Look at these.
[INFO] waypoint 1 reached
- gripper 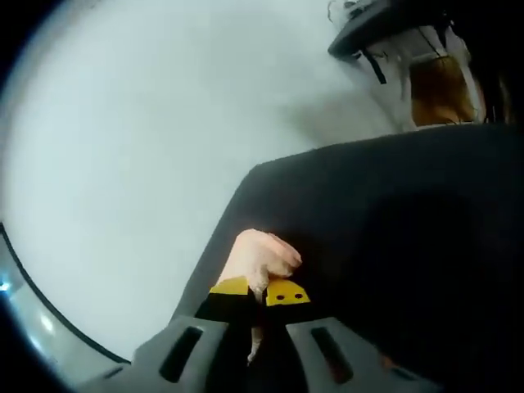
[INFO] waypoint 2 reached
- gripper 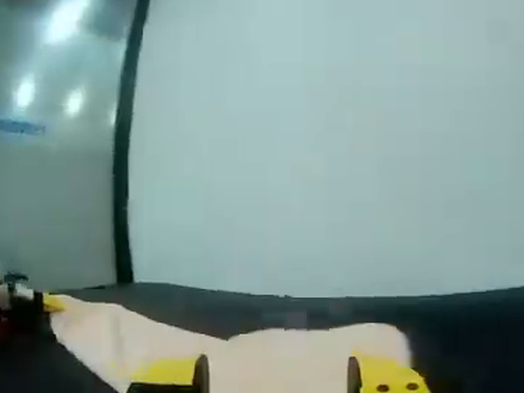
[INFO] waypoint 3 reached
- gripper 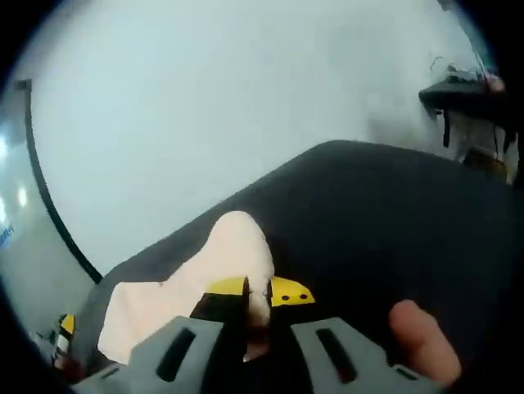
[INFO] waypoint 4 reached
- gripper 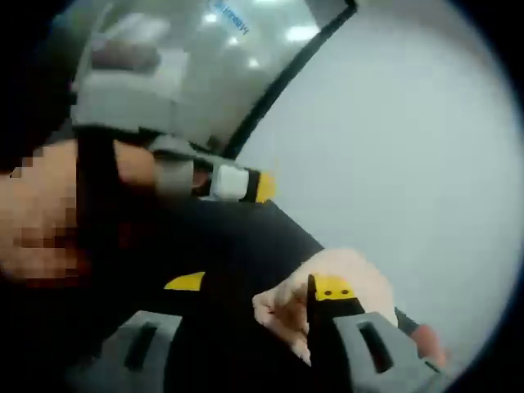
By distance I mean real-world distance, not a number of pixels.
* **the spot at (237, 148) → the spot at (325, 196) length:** 48.3 cm.
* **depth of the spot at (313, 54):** 69.8 cm.
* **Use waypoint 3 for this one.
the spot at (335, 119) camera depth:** 47.5 cm.
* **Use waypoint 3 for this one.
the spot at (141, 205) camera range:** 49.0 cm.
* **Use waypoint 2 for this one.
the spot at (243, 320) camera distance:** 46.3 cm.
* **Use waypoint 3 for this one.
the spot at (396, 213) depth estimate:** 15.3 cm.
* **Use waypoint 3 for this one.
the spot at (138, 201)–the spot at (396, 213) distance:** 66.7 cm.
